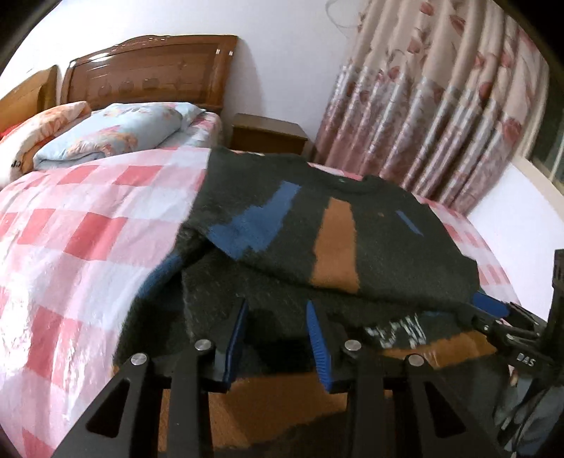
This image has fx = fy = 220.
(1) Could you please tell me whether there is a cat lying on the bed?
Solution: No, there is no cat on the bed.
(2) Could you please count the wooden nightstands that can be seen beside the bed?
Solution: There is one wooden nightstand in view.
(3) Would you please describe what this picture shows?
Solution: A bedroom is shown with dark striped clothing on a pink and white checked bed, pillows and a wooden headboard behind it, a patterned curtain to the right, and dark gripper parts in the foreground.
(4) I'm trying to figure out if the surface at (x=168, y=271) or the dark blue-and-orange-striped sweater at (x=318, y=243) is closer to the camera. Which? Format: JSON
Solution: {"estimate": "surface at (x=168, y=271)"}
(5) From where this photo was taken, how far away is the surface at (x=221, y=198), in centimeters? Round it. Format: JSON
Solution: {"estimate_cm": 18}
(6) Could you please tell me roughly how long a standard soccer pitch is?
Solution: A standard soccer pitch is roughly 105 metres long.
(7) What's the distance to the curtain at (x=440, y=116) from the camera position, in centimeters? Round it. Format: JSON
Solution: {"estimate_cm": 44}
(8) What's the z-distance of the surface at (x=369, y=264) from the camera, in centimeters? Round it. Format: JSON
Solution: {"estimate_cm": 16}
